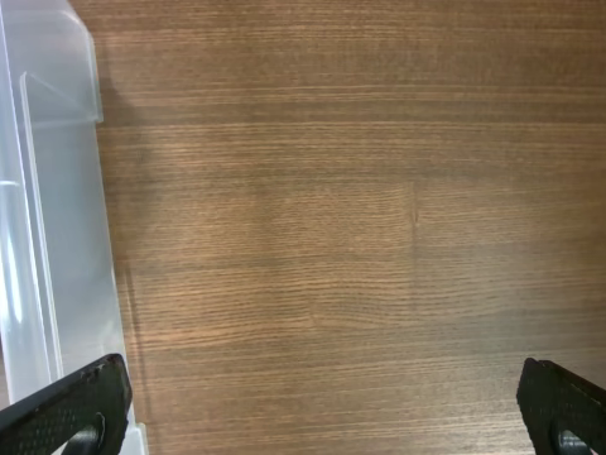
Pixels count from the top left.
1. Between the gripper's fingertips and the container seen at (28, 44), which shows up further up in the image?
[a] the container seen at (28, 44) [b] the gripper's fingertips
a
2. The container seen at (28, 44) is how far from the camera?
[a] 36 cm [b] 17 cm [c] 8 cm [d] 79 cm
b
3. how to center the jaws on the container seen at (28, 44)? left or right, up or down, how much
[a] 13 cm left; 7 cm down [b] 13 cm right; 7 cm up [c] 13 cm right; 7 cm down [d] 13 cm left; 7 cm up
d
